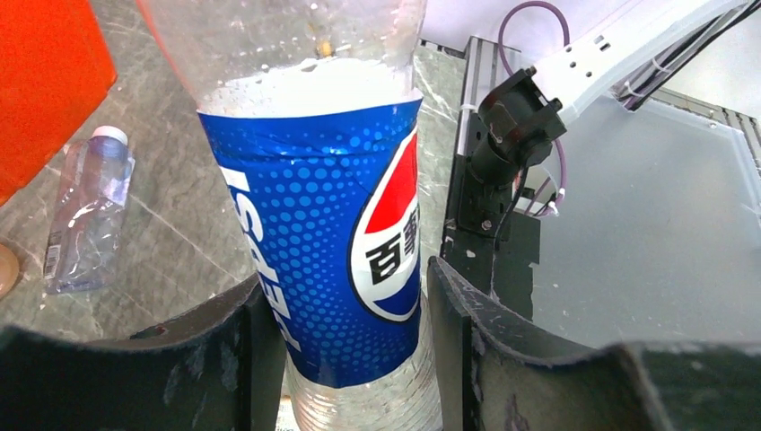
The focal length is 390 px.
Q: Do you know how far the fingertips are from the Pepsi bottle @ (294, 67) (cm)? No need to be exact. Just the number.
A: 9
